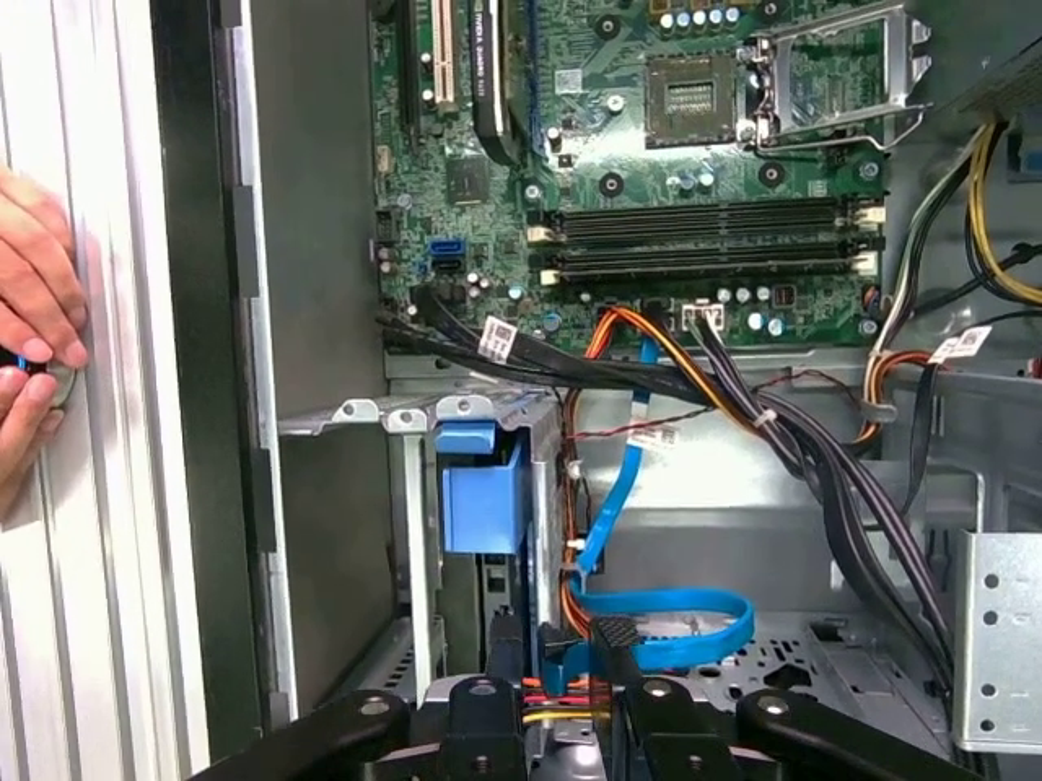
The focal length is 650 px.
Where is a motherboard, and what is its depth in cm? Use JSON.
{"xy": [588, 155], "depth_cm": 31.7}
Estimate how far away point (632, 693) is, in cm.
11.6
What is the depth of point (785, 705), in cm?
10.8
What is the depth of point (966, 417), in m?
0.228
